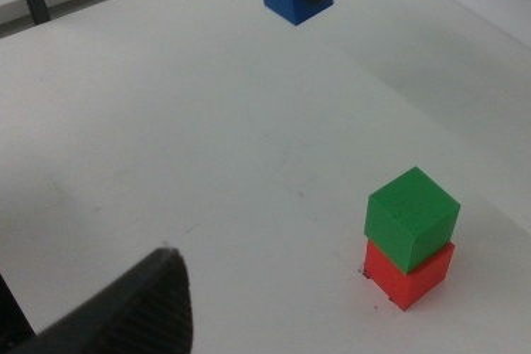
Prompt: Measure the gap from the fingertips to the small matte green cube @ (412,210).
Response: About 0.355 metres straight-line.

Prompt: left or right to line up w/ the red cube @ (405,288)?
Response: I'm going with right.

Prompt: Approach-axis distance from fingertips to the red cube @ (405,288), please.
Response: The red cube @ (405,288): 0.331 metres.

